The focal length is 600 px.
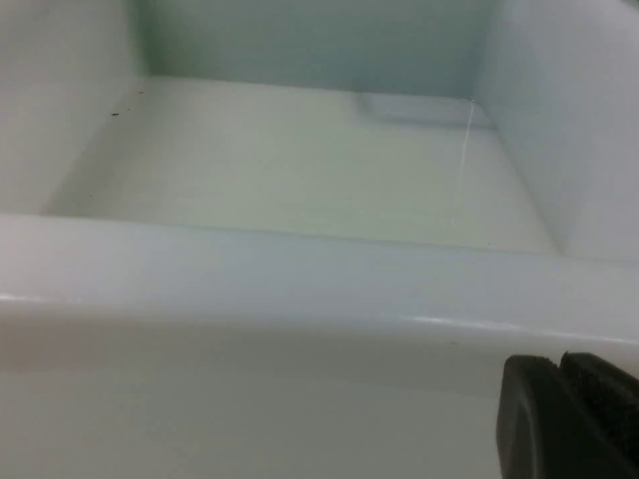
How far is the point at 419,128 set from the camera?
0.536 metres

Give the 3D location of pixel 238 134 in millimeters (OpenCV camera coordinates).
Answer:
(-66, -86, 494)

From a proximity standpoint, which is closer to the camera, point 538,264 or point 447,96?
point 538,264

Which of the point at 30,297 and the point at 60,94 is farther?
the point at 60,94

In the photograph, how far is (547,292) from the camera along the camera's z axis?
0.138m

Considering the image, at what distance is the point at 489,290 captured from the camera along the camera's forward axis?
0.453 ft

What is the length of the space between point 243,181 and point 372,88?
0.729 feet

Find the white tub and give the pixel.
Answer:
[289, 266]

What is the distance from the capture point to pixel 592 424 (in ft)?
0.302

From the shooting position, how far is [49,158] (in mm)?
394

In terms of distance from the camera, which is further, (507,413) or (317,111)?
(317,111)

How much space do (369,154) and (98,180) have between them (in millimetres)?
208

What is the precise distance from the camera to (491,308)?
134 mm

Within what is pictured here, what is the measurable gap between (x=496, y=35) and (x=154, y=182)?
1.109 feet

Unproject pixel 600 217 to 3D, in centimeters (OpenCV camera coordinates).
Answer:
(16.2, -1.3, 34.8)

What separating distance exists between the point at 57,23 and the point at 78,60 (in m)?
0.036

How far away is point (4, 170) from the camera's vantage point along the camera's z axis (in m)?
0.341

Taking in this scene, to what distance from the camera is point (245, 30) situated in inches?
22.20
